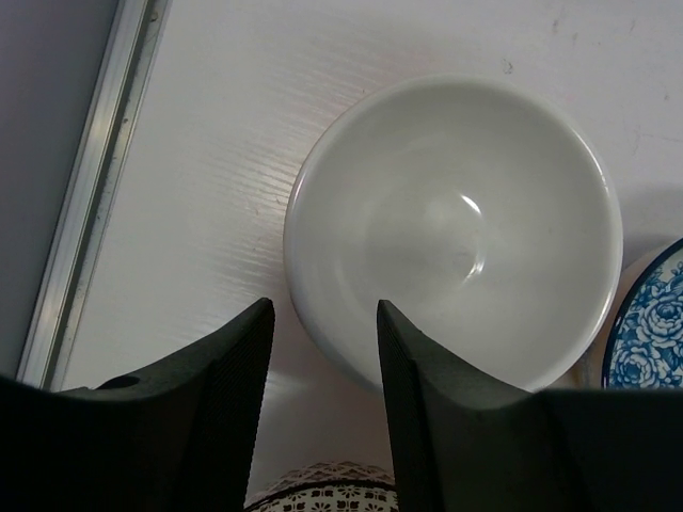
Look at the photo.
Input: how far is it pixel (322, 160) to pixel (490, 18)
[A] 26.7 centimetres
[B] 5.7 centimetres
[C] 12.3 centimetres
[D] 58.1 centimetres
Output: C
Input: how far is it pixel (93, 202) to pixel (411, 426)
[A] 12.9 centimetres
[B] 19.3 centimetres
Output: B
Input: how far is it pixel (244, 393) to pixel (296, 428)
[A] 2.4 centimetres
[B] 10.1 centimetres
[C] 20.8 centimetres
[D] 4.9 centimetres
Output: B
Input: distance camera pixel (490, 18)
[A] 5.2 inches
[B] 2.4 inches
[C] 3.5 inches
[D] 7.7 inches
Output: D
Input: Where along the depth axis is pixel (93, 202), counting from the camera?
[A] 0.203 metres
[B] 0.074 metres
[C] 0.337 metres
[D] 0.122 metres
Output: A
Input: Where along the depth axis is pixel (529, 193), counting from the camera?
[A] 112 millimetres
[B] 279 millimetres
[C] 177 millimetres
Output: C
